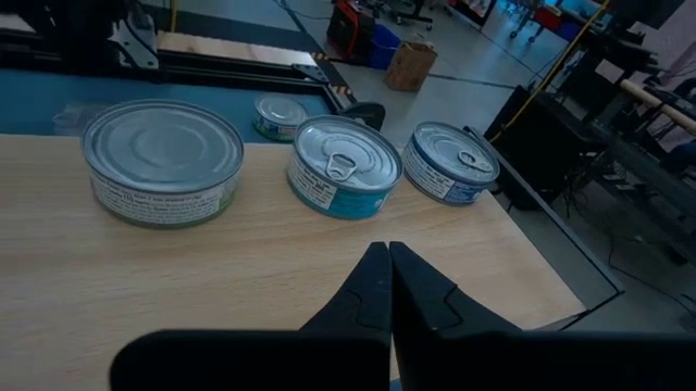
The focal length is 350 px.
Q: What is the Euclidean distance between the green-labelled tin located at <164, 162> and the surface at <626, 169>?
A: 259.4 cm
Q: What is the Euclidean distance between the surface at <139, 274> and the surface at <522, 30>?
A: 574.9 cm
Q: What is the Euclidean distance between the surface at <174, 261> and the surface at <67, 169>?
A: 9.1 cm
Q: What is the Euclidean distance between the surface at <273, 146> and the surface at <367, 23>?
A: 282.3 cm
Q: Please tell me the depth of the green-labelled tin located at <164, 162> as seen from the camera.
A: 19.8 cm
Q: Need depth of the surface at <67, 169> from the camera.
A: 21.0 cm
